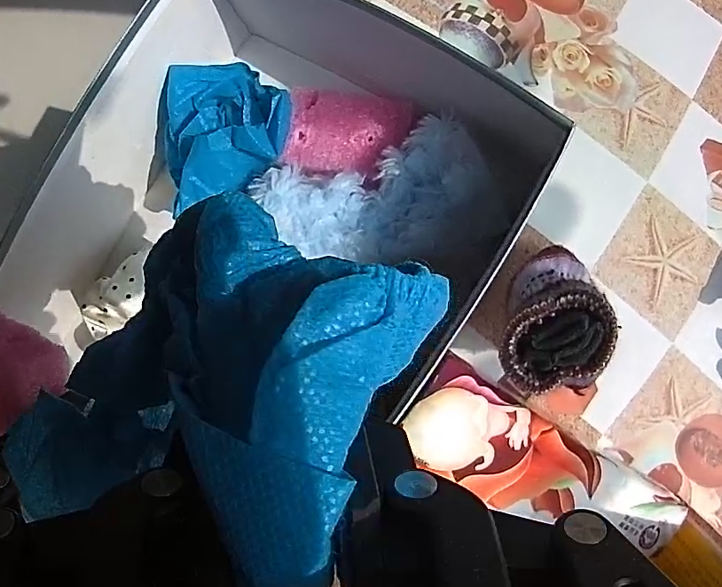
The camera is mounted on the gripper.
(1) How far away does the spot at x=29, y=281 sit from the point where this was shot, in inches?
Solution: 10.4 inches
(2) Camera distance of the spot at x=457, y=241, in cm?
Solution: 25.6 centimeters
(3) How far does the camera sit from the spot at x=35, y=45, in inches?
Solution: 39.7 inches
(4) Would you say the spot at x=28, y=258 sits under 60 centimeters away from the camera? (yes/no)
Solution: Yes
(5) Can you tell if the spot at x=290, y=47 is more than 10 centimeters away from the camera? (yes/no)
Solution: Yes
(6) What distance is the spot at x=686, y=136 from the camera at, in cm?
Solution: 27.4 centimeters
